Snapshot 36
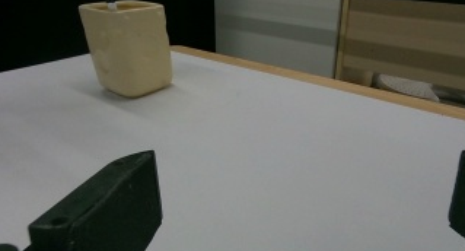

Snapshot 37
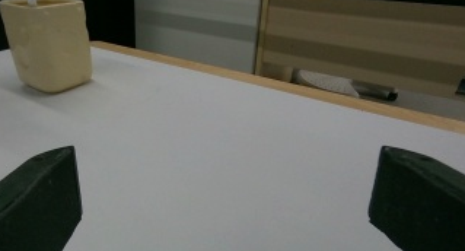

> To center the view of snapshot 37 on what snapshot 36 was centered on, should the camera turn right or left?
left
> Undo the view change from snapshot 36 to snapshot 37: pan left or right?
left
